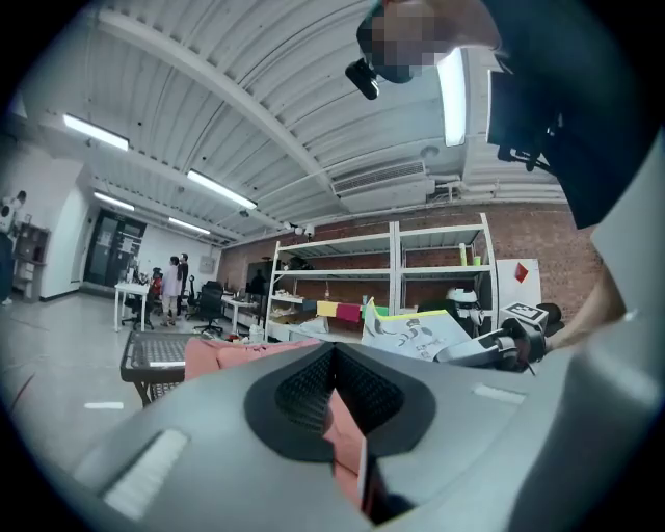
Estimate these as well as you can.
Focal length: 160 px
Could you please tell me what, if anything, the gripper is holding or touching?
The gripper's jaws appear to be on some pink material.
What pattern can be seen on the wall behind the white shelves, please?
Reddish-brown brickwork
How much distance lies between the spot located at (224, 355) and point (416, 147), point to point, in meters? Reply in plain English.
Measured in 3D, the distance from the spot located at (224, 355) to point (416, 147) is 2.50 meters.
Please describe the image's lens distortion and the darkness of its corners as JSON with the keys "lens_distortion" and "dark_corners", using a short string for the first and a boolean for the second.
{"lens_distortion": "strong fisheye", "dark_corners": true}
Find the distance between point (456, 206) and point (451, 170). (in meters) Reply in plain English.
A string stretched from point (456, 206) to point (451, 170) would measure 0.53 meters.
